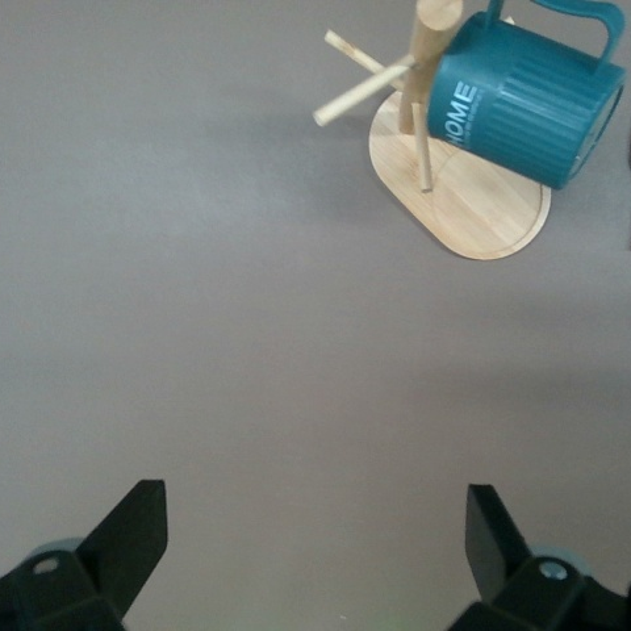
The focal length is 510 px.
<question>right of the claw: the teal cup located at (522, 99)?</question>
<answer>Yes.</answer>
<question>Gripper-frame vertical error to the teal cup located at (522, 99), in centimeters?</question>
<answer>Up by 18.0 cm.</answer>
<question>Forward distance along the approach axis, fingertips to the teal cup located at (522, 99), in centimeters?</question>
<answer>About 14.9 cm.</answer>
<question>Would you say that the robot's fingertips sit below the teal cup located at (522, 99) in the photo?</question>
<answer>Yes.</answer>
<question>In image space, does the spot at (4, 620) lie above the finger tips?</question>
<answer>No.</answer>
